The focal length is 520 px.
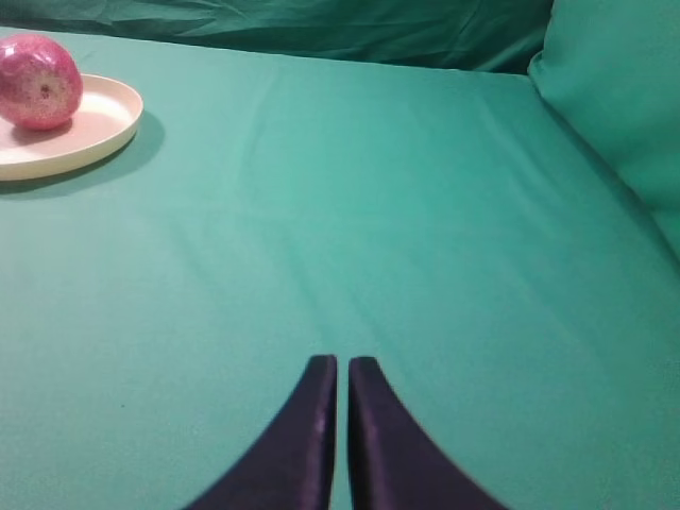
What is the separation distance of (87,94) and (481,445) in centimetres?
46.9

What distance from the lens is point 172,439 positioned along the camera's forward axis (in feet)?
0.809

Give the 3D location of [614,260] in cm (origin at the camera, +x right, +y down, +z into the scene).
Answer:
(19.9, 0.7, 37.8)

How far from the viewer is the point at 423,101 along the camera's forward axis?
0.581m

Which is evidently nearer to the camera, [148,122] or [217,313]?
[217,313]

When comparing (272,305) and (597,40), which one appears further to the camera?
(597,40)

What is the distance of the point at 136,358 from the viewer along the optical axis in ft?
0.923

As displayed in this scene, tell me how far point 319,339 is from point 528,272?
6.26 inches

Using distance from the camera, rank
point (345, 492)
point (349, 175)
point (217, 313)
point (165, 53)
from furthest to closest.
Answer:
point (165, 53) > point (349, 175) > point (217, 313) > point (345, 492)

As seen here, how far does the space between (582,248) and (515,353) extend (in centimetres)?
13.0

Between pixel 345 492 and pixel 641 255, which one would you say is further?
pixel 641 255

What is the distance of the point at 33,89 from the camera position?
0.415 meters

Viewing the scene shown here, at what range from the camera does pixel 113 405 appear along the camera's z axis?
10.18 inches

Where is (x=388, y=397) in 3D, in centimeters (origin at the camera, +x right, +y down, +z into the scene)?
(0.9, 2.7, 9.7)

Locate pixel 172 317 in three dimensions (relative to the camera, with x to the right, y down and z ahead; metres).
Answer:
(-0.097, 0.039, 0.306)

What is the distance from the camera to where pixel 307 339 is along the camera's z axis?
300mm

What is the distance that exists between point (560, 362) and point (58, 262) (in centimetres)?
31.2

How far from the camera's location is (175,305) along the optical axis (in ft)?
1.031

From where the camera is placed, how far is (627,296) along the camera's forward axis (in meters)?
0.348

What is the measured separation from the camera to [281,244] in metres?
0.367

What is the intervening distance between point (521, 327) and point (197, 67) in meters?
0.484

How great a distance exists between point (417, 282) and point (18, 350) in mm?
234

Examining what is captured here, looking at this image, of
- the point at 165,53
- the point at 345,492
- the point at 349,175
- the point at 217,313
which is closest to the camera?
the point at 345,492
